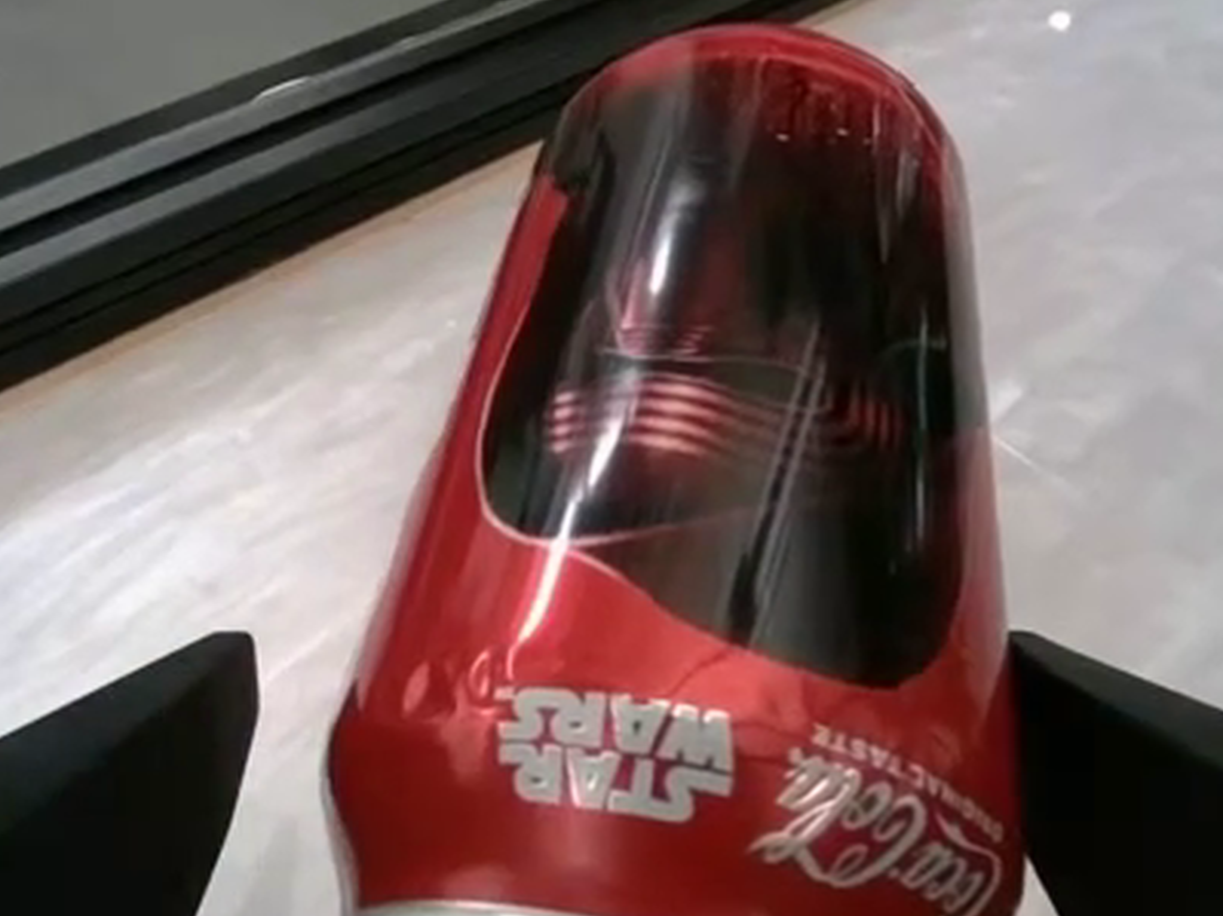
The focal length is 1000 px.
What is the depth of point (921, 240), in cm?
11.1
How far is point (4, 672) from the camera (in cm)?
13.7
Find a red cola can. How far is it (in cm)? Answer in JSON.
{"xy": [672, 745], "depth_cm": 7.4}
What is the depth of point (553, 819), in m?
0.074
